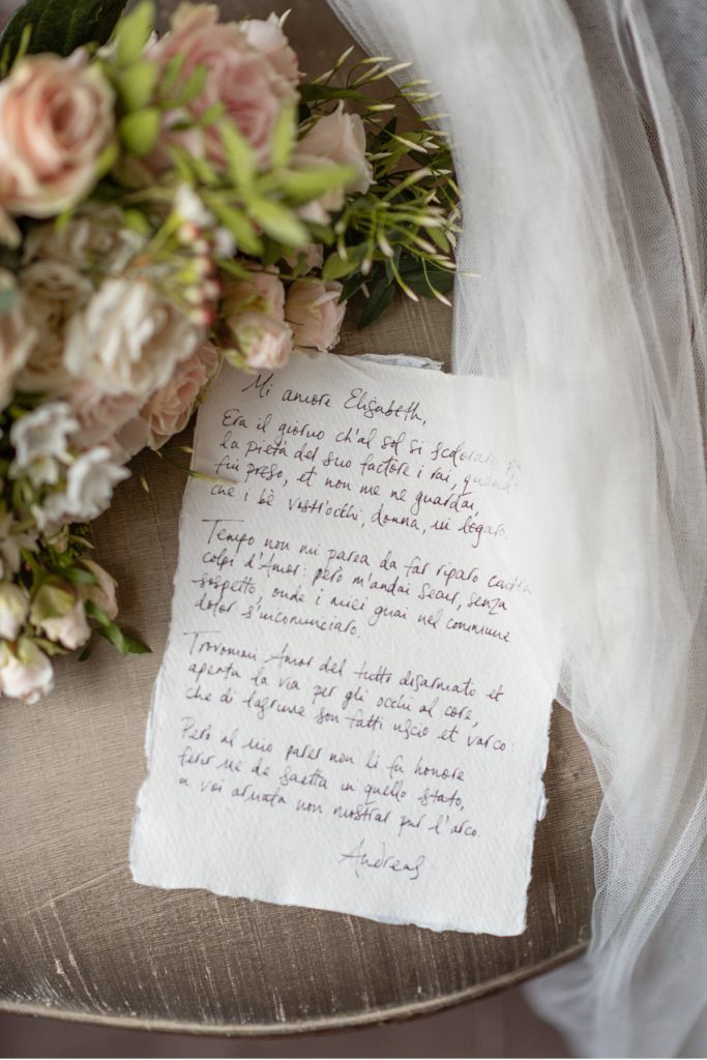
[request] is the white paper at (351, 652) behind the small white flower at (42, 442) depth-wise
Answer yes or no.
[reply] Yes.
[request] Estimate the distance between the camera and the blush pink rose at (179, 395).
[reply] About 46.1cm.
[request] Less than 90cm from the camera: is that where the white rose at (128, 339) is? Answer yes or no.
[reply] Yes.
